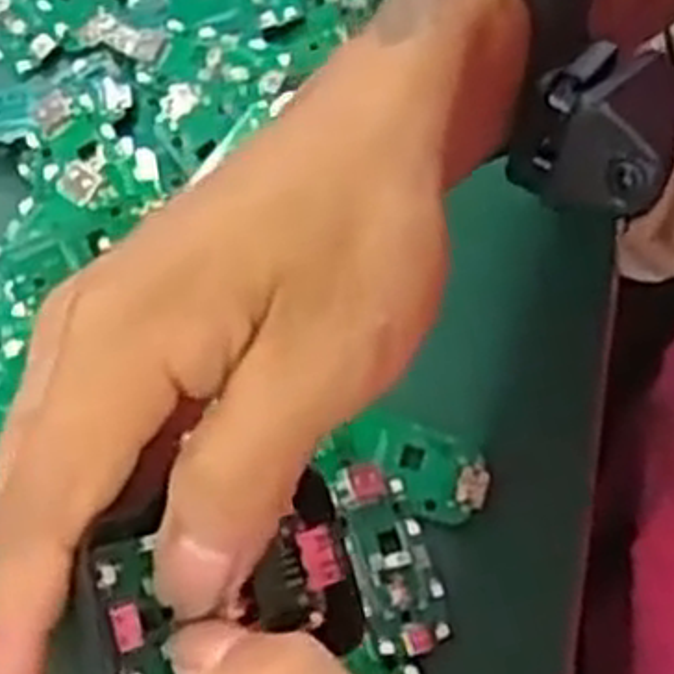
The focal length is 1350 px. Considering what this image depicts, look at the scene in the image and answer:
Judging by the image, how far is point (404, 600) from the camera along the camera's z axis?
0.46m

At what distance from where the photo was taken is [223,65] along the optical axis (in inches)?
19.88

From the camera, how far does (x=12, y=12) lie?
0.54 metres

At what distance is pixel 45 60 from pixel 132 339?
30.4cm

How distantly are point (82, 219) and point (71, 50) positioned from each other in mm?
88

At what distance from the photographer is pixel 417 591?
46.1 cm

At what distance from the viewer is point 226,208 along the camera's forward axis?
10.53 inches

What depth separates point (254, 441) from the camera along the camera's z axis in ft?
0.86

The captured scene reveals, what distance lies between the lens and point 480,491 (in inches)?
18.74

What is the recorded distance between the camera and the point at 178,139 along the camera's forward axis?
1.628 feet

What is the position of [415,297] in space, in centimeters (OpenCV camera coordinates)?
(1.6, -0.8, 27.4)

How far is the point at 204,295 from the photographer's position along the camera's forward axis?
0.853ft

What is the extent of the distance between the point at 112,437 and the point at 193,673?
0.157 ft

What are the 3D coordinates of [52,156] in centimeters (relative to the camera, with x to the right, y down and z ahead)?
(-10.6, -6.8, 49.8)

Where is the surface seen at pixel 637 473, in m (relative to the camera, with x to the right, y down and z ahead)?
(0.123, 0.055, 0.563)

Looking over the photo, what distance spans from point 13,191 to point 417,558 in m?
0.20
